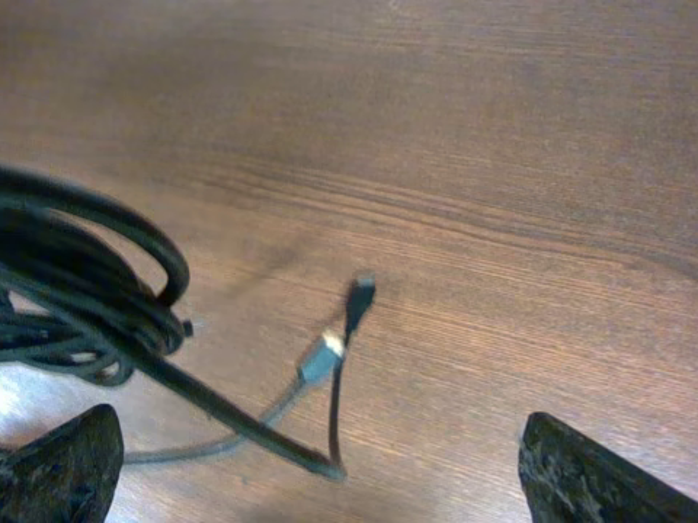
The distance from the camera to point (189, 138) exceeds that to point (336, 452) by 10 cm.
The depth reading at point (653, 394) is 34 cm.
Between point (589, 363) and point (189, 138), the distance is 40 cm.
